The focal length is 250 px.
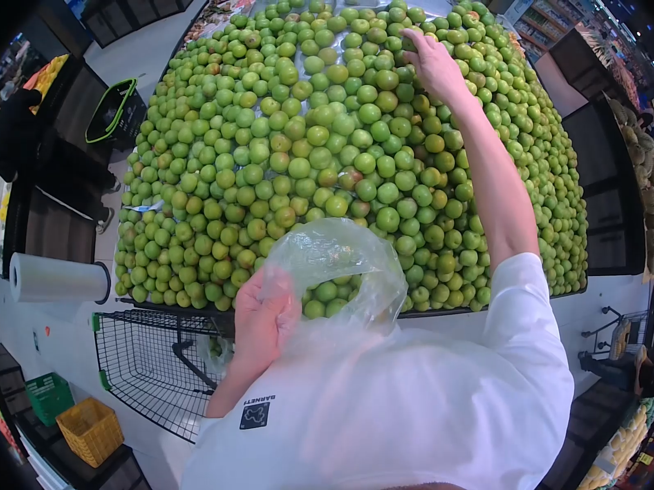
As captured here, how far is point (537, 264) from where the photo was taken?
224 mm

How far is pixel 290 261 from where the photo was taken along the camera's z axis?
0.802ft

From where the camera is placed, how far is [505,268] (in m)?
0.24

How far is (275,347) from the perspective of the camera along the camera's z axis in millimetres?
274

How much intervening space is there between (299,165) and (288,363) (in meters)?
0.32

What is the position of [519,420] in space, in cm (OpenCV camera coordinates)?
(15.8, 14.6, 12.1)

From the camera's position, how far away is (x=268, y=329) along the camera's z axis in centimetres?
25.0

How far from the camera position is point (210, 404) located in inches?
12.67

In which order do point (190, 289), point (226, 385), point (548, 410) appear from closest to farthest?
point (548, 410) → point (226, 385) → point (190, 289)

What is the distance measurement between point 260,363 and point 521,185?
16.07 inches

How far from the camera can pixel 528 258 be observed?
0.23 meters

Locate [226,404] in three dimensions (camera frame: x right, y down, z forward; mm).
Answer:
(-152, 234, 295)

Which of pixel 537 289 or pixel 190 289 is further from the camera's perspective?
pixel 190 289

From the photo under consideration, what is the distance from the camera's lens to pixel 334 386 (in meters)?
0.23

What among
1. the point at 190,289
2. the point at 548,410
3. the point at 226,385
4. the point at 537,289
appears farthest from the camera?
the point at 190,289

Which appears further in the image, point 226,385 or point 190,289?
point 190,289

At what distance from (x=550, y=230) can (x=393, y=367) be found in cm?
57.3

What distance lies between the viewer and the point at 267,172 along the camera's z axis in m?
0.45

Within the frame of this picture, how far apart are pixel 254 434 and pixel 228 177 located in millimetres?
424

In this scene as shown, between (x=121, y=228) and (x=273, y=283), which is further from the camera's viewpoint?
(x=121, y=228)

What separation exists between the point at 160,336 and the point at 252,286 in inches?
42.20

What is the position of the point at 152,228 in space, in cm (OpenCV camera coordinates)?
(-38.2, -3.8, 45.3)

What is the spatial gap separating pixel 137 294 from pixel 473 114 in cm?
74.7
